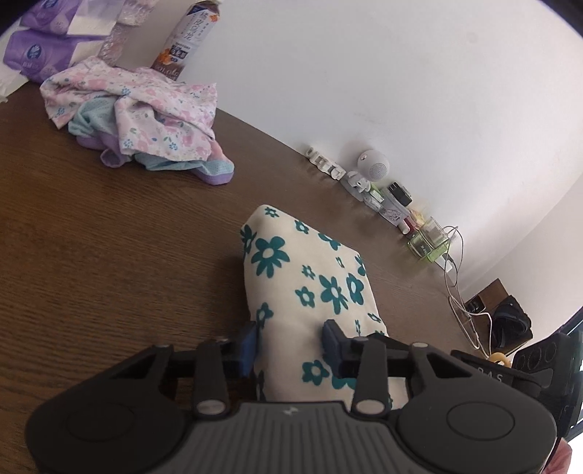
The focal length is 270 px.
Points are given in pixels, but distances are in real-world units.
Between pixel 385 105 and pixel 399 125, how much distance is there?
0.246ft

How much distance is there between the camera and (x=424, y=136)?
2.127 ft

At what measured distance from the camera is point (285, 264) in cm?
17.8

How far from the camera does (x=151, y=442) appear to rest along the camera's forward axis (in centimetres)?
4.3

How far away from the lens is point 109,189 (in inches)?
7.12

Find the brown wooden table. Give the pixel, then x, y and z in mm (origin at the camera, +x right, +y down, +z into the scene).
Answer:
(109, 255), at (-119, -6, 150)

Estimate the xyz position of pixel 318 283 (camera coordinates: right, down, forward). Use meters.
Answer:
(0.019, 0.013, 0.184)

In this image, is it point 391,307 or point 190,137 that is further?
point 391,307

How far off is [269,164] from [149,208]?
0.909 feet

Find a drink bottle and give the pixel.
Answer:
[184, 40]

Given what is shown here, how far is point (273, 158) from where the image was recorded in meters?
0.469

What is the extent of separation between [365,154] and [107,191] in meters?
0.609

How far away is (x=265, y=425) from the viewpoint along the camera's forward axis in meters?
0.053

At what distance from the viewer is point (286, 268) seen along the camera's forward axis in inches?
6.91

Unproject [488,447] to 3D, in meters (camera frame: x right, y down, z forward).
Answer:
(0.043, 0.040, 0.037)

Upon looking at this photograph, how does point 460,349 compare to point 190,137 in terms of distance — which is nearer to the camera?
point 190,137

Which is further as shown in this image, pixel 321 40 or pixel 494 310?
pixel 494 310

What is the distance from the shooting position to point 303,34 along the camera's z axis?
40.6 centimetres

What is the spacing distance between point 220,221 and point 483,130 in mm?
900
